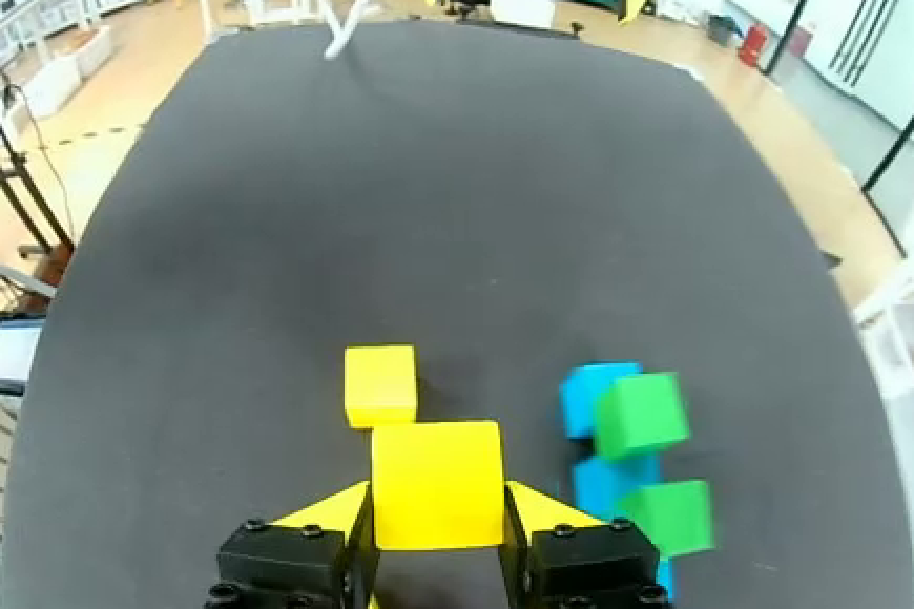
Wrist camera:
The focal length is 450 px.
Would it be wrong to deny that the green cube near (639, 410) is to the left of the yellow cube near (433, 469), from the camera's perspective?
=> no
If this photo were flipped top to bottom, would the yellow cube near (433, 469) appear to the left or right of the green cube near (639, 410)?
=> left
Suppose one were moved onto the camera's line of sight to the other, both keeping their distances. Which of the yellow cube near (433, 469) or the green cube near (639, 410) would do the blocking?
=> the yellow cube
